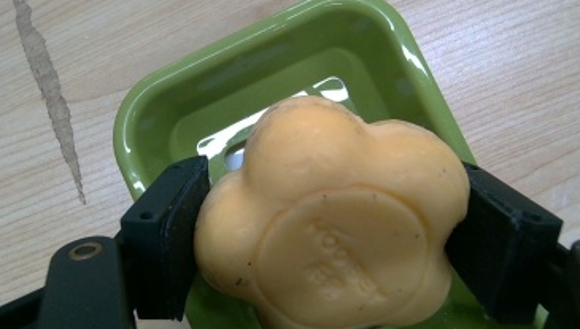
### So how far away from us is the spot at pixel <560, 282> in this picture? (Unit: centimeters) Reply in plain English.
The depth of the spot at pixel <560, 282> is 6.4 cm.

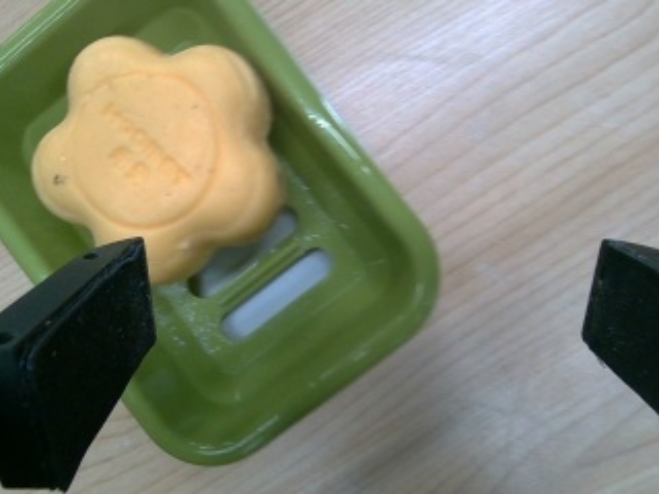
### So how far away from us is the spot at pixel <532, 363> in this picture? (Unit: centimeters) Reply in plain English.
The depth of the spot at pixel <532, 363> is 15.0 cm.

